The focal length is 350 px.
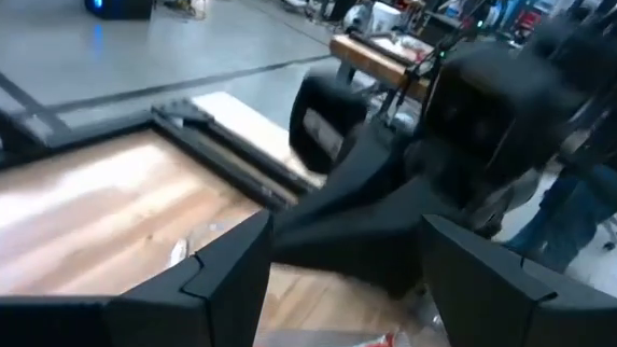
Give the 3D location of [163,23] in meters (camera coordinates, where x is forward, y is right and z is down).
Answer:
(3.208, -1.329, -1.377)

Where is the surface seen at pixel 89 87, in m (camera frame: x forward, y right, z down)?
(2.009, -1.242, -0.488)

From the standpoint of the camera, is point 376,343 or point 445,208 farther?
point 376,343

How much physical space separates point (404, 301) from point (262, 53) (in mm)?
3383

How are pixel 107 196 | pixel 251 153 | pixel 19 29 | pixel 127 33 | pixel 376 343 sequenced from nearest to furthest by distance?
1. pixel 376 343
2. pixel 107 196
3. pixel 251 153
4. pixel 19 29
5. pixel 127 33

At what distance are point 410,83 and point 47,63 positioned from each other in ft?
6.832

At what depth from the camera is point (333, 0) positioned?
4970mm

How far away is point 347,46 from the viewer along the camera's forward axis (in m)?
1.380

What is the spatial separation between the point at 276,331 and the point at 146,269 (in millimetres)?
125

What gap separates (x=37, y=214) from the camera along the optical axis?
1.045 ft

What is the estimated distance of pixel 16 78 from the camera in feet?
6.123

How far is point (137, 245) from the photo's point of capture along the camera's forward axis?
0.327m

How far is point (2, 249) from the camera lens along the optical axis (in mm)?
285

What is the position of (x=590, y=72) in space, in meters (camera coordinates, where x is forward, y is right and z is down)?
(0.182, 0.154, -0.055)

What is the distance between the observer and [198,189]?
1.357 feet

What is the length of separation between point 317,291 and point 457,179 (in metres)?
0.220

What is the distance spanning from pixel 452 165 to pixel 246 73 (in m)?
2.947

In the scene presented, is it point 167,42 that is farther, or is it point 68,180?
point 167,42

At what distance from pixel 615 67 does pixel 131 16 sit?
3.494 metres

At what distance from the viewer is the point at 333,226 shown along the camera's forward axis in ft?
0.490

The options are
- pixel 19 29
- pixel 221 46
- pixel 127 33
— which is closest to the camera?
pixel 19 29

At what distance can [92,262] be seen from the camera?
11.80 inches

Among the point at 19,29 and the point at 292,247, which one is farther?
the point at 19,29
